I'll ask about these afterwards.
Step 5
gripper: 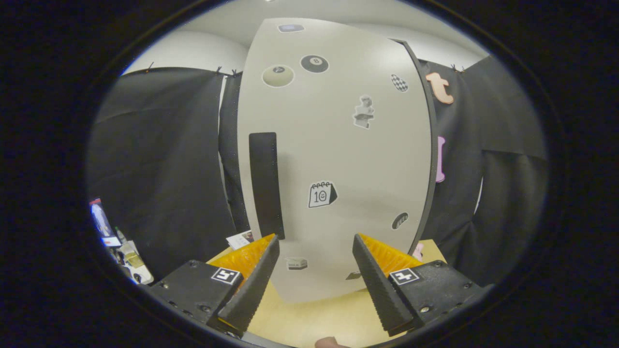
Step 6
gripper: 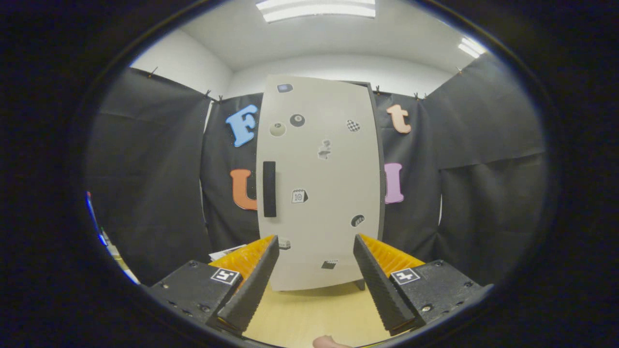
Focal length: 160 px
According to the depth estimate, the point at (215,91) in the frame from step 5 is 81.8 cm from the camera.
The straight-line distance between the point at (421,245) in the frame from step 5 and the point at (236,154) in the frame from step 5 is 127.2 cm.
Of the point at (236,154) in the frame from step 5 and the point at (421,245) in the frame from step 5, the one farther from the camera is the point at (236,154) in the frame from step 5.
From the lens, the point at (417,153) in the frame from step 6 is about 88.2 cm away.
